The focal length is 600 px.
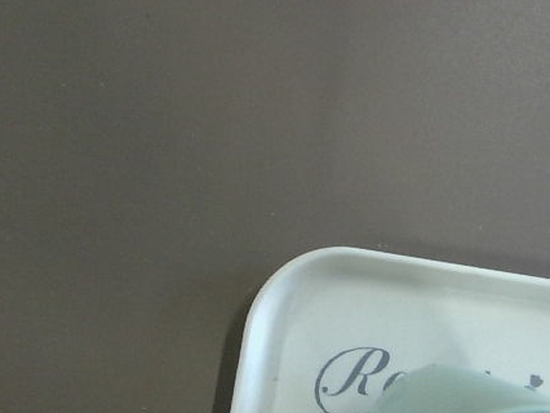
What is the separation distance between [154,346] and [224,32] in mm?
123

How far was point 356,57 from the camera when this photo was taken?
0.240 m

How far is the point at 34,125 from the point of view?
234 mm

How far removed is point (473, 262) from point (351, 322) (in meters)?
0.054

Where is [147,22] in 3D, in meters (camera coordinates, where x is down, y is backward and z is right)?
(-0.072, -0.239, -0.049)

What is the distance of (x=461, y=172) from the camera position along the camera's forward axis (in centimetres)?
23.6

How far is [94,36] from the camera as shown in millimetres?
238

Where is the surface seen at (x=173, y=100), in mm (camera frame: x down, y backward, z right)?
(-41, -236, -39)

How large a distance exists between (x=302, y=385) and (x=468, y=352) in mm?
65

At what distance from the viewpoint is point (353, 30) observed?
0.241 m

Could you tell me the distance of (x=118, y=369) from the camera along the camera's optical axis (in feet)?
0.737

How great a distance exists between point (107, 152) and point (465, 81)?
0.144 meters

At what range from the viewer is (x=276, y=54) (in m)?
0.239

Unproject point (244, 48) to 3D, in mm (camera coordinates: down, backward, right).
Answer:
(-63, -239, -12)

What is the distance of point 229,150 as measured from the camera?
9.24 inches

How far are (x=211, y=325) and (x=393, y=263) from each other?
0.072 metres

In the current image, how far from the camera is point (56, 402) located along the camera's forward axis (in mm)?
223

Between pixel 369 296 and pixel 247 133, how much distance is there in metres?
0.079
